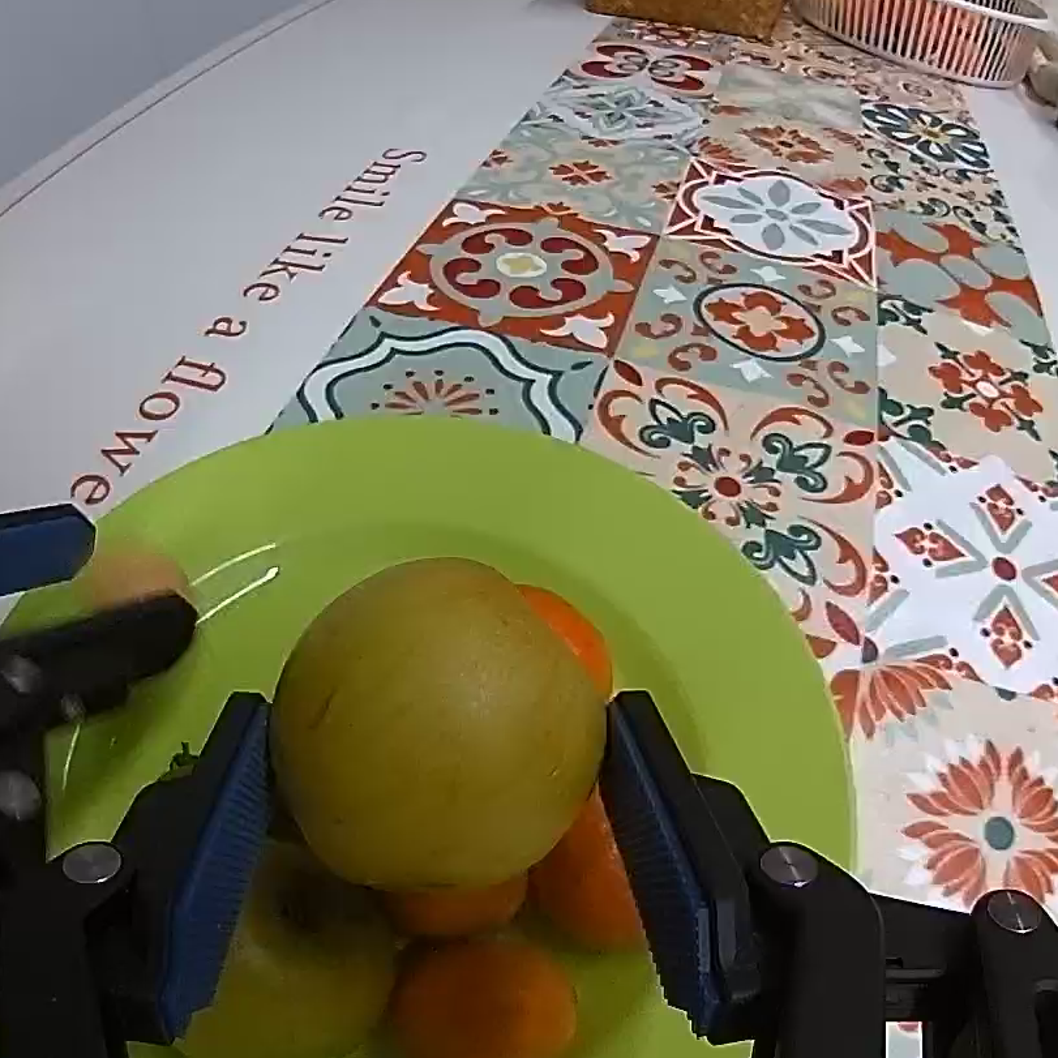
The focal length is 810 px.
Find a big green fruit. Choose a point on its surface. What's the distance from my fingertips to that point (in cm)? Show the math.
Where the fingertips would meet: pixel (445, 716), depth ≈ 12.9 cm
Big green fruit: pixel (437, 728), depth ≈ 9.5 cm
Forward = object depth - fingertip depth = 9.5 - 12.9 = -3.4 cm
Right of the fingertips ≈ -0.1 cm
Down from the fingertips ≈ -0.8 cm
Total distance = √(forward² + right² + down²) = √((-3.4)² + (-0.1)² + (-0.8)²) = 3.5 cm
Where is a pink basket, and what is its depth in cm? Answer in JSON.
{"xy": [951, 22], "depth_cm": 46.6}
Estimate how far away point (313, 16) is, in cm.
61.0
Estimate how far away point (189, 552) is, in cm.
21.7
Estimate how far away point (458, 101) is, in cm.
44.7
